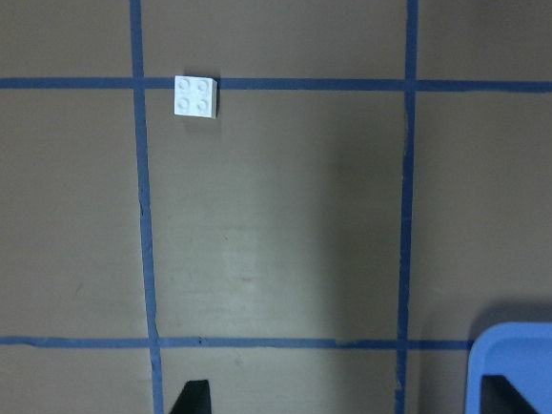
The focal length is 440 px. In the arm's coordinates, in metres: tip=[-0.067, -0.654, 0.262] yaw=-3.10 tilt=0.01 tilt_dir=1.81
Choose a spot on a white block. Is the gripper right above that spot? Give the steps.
White block: at (194, 93)
Where the gripper would land: (322, 256)
Error right in the image: about -0.108 m
Error up in the image: about 0.148 m
Image right, in the arm's axes = (cos(yaw), sin(yaw)) = (cos(-3.10), sin(-3.10)) = (-0.999, -0.042)
Image up, in the arm's axes = (-sin(yaw), cos(yaw)) = (0.042, -0.999)
Move = error right * image right + error up * image up = -0.108 * (-0.999, -0.042) + 0.148 * (0.042, -0.999) = (0.114, -0.143) m
Target = tip + move = (-0.067, -0.654) + (0.114, -0.143) = (0.047, -0.797) m
Distance to move = sqrt(0.114^2 + (-0.143)^2) = 0.183 m
Lined up (within 0.02 m)? 0.183 >= 0.02, so no
